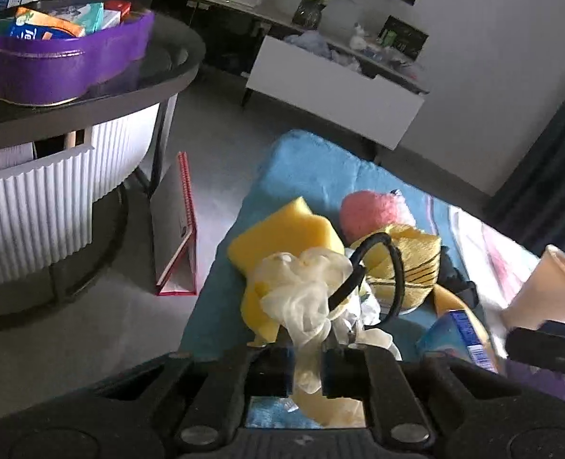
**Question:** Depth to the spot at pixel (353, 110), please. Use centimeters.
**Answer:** 117.5 cm

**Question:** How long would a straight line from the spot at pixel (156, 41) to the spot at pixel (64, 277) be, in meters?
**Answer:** 0.428 m

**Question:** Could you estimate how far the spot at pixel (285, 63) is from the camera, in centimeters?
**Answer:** 108.0 cm

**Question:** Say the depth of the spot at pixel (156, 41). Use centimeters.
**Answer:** 47.4 cm

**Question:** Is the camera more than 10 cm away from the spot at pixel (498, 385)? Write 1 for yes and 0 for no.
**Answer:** 0

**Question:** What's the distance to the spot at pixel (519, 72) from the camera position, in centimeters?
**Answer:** 127.4 cm

